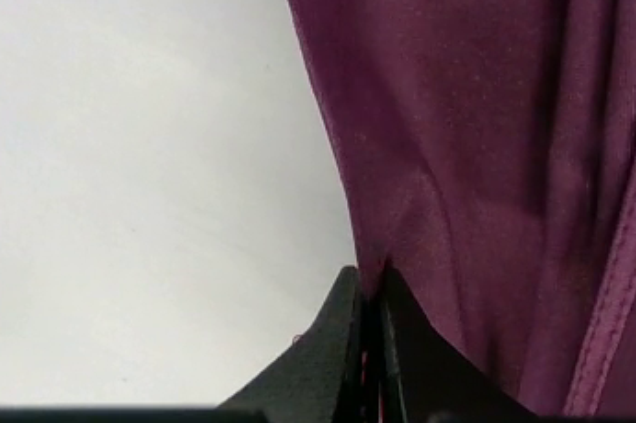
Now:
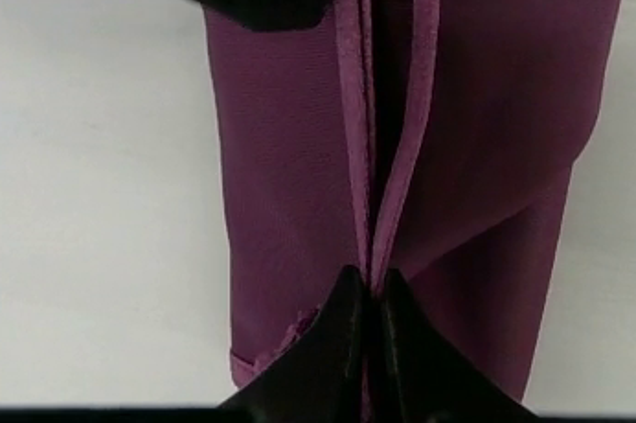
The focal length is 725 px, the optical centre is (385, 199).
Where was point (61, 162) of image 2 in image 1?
[289, 111]
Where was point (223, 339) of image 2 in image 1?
hidden
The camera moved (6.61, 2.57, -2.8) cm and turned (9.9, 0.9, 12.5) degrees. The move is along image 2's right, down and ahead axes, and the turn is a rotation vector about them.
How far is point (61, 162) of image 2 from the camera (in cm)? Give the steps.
Same point in image 1: (289, 111)
Lens distortion: small
Without the rotation = (289, 111) rotated by (-9.9, -0.9, -12.5) degrees = (275, 260)
Disparity in x = 275 - 61 = 214 px
Pixels from centre = 275 - 385 = -110 px
Depth = (focal length × move right - pixels from centre × move ahead) / disparity = (725 × 6.61 - (-110) × (-2.8)) / 214 = (4792.25 - 308) / 214 = 4484.25 / 214 = 21.0 cm
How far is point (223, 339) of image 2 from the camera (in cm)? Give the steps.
Same point in image 1: hidden, so can't triangulate
Depth by eye ≈ 21.2 cm
